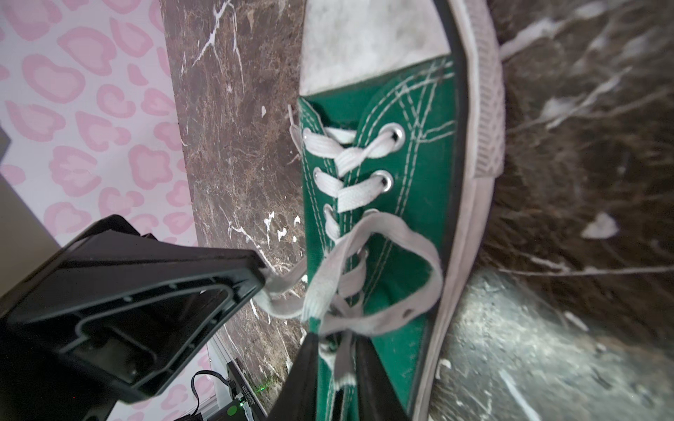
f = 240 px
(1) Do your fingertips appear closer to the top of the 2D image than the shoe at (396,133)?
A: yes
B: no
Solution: B
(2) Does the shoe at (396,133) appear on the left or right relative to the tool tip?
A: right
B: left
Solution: A
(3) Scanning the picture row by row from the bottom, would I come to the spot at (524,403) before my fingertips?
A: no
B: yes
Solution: B
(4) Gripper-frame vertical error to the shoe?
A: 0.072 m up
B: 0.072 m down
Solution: A
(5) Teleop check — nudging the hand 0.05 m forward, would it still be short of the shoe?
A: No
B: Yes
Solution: A
